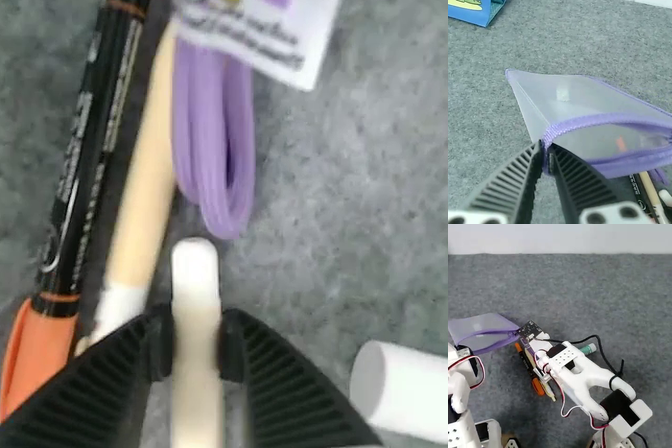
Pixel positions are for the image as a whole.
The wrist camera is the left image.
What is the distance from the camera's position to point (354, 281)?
0.413 ft

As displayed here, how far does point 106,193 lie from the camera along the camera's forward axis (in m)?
0.119

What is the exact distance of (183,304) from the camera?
117mm

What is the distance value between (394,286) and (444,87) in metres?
0.052

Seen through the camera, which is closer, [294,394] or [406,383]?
[294,394]

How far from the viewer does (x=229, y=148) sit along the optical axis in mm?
114

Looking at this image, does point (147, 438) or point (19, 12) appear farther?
point (147, 438)

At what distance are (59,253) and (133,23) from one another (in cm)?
5.6

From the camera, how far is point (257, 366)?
0.322 feet

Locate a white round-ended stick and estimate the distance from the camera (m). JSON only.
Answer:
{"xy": [194, 275], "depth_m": 0.119}

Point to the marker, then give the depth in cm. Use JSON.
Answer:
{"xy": [79, 180], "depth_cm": 11.0}

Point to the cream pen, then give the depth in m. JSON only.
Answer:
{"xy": [142, 190], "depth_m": 0.111}

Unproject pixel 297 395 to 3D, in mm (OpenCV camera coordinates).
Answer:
(14, 33, 90)

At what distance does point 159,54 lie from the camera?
0.110 metres

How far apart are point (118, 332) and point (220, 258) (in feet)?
0.107

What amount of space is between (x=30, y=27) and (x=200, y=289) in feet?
0.244

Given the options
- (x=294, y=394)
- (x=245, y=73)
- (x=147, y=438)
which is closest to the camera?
(x=294, y=394)

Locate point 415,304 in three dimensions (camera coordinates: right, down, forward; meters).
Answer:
(0.051, 0.022, 0.128)

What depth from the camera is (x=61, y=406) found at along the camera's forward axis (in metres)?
0.086

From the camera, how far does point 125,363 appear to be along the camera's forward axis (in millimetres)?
97
